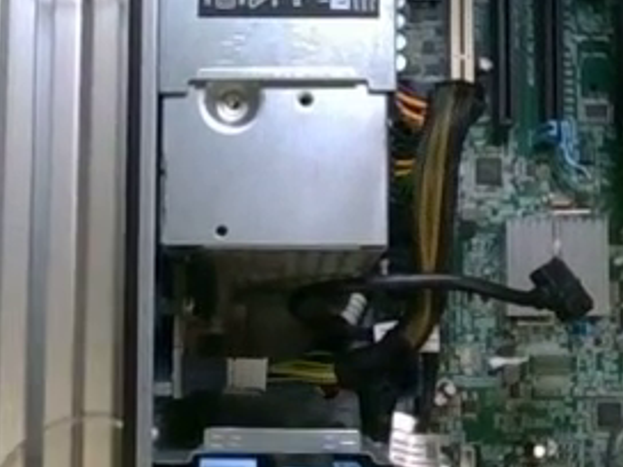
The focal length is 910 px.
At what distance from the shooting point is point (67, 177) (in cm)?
42.4

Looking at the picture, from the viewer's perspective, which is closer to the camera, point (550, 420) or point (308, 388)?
point (308, 388)

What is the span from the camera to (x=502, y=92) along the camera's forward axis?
40.4cm

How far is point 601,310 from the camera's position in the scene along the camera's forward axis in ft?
1.28

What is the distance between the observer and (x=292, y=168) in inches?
9.96

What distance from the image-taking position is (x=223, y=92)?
25.5 cm

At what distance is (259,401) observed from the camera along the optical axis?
0.31m

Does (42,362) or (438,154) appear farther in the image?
(42,362)

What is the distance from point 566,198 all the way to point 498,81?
0.196 feet

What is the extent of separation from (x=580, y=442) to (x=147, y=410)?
0.742ft

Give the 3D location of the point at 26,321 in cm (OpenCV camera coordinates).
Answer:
(-13.3, 4.1, 41.4)

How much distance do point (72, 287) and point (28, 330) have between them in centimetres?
2.9

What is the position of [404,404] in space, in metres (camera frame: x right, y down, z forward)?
(0.035, 0.065, 0.340)

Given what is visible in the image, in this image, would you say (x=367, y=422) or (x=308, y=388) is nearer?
(x=308, y=388)

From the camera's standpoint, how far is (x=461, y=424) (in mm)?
390

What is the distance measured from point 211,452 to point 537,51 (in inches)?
9.86

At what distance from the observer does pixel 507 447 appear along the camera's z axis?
389mm

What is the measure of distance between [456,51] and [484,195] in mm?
63

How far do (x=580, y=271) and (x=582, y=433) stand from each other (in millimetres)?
71

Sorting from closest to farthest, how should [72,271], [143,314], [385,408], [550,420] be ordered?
[143,314] < [385,408] < [550,420] < [72,271]

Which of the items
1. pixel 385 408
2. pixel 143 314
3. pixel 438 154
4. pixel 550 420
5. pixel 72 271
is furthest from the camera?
pixel 72 271

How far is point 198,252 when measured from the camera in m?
0.26

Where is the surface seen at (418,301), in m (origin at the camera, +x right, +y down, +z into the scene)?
(0.038, 0.024, 0.321)
